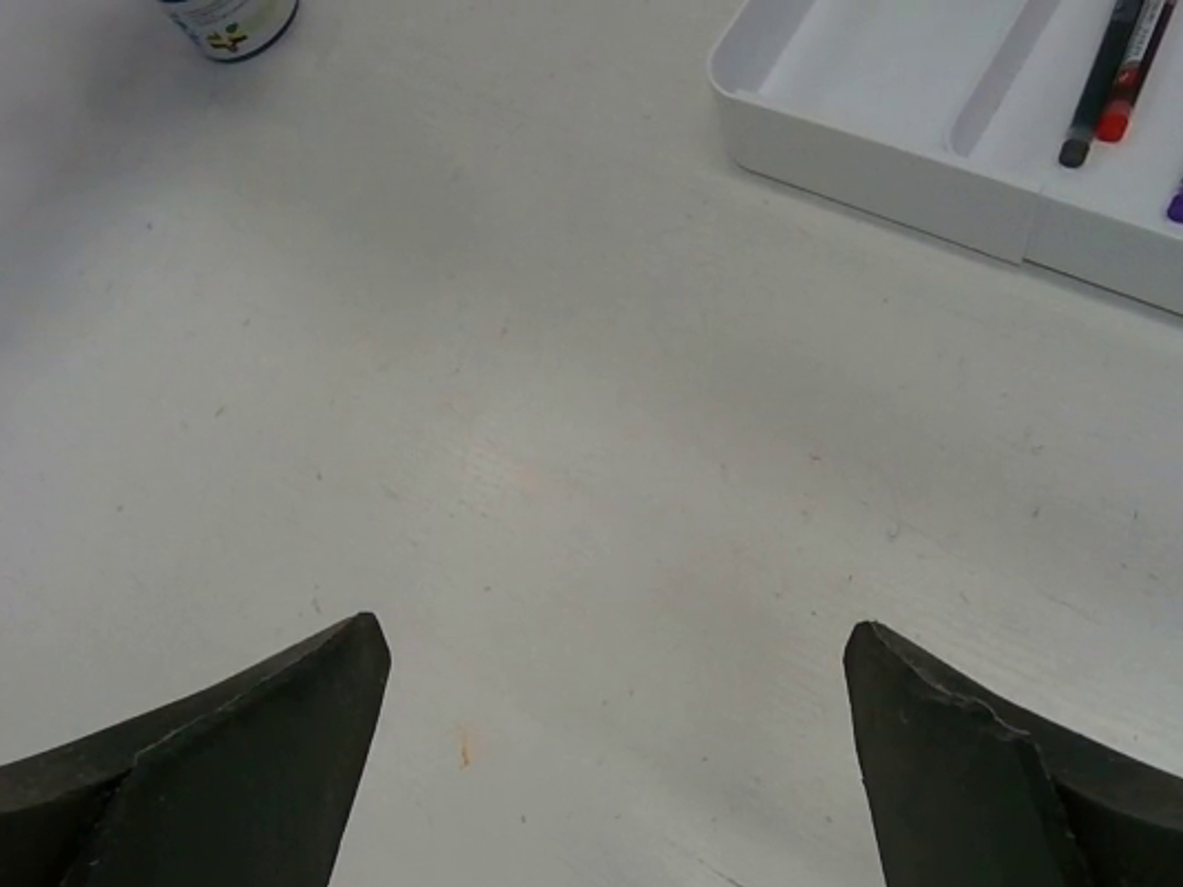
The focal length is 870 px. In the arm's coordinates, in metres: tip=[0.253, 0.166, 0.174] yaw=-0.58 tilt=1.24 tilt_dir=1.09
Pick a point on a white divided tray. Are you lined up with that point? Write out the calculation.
White divided tray: pixel (918, 111)
Spot straight below the gripper: (748, 742)
Offset right in the image ≈ 0.077 m
Offset up in the image ≈ 0.243 m
Image right, in the arm's axes = (cos(yaw), sin(yaw)) = (cos(-0.58), sin(-0.58)) = (0.836, -0.548)
Image up, in the arm's axes = (-sin(yaw), cos(yaw)) = (0.548, 0.836)
Move = offset right * image right + offset up * image up = 0.077 * (0.836, -0.548) + 0.243 * (0.548, 0.836) = (0.198, 0.161) m
Target = tip + move = (0.253, 0.166) + (0.198, 0.161) = (0.451, 0.327) m
Distance to move = sqrt(0.198^2 + 0.161^2) = 0.255 m
Lined up (within 0.02 m)? 0.255 >= 0.02, so no
